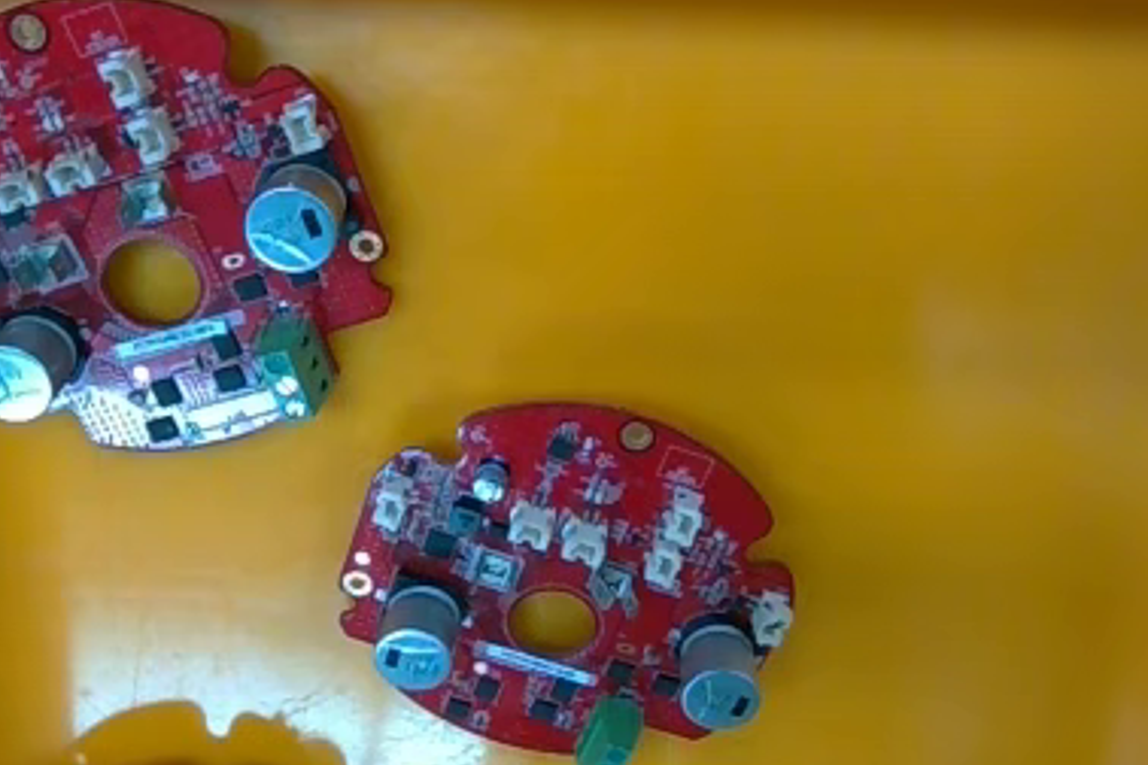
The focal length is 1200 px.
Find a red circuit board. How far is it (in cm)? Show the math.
Pixel: (611, 496)
Edge pixels: (362, 510), (771, 647)
Span in pixels = √((771 - 362)² + (647 - 510)²) = 431 px
Actual span ≈ 8.9 cm
Distance from the camera = focal length · actual span / span in pixels = 1200 · 8.9 / 431 = 24.8 cm
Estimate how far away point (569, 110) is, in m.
0.23
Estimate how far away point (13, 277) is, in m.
0.23
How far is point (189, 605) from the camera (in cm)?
26.3
